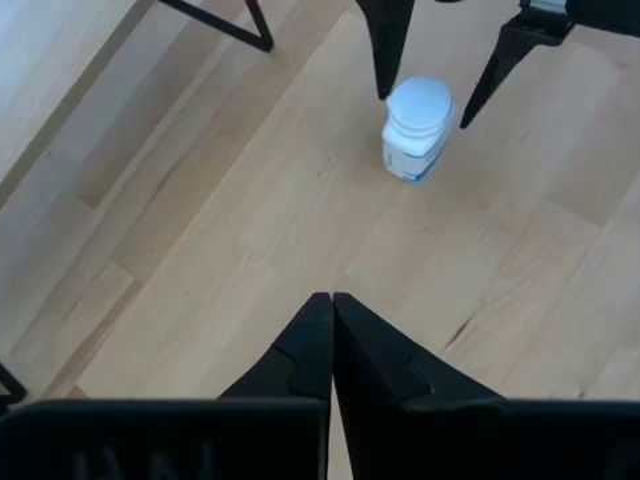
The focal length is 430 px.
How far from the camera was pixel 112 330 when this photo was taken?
0.37m

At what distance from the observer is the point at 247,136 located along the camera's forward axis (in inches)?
15.73

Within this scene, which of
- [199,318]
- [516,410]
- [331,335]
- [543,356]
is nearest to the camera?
[516,410]

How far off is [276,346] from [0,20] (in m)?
0.34

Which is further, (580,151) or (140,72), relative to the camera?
(140,72)

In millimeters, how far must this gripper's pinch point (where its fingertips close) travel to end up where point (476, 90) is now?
219

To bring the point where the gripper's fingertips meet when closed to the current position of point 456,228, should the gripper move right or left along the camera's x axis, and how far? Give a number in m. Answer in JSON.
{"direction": "right", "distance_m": 0.107}

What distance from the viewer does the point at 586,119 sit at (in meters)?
0.36

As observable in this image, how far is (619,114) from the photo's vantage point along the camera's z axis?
358 mm

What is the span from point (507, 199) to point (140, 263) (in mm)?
319

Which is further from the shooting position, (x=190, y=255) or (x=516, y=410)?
(x=190, y=255)

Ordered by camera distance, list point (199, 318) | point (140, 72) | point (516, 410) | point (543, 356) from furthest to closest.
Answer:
point (140, 72), point (199, 318), point (543, 356), point (516, 410)

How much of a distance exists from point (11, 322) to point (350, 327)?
0.43m

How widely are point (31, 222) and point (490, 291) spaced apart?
1.405 ft

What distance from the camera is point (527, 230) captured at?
348 millimetres

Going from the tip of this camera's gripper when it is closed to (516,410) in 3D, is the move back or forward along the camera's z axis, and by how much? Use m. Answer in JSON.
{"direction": "back", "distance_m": 0.072}

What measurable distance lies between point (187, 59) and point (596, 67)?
0.37 meters

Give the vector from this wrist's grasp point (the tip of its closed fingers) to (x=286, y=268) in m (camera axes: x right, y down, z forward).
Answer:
(-0.032, 0.004, 0.256)

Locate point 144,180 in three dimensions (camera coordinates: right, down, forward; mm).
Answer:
(-169, -57, 404)

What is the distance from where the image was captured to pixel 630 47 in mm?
369

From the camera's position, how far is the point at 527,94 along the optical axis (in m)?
0.37

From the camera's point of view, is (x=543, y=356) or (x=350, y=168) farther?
(x=350, y=168)

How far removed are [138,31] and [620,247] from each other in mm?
488

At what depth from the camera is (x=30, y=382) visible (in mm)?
371

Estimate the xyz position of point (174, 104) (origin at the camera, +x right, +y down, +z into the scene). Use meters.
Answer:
(-0.145, -0.134, 0.418)

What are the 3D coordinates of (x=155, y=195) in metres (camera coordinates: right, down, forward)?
(-0.157, -0.042, 0.399)

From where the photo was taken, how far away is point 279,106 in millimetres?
402
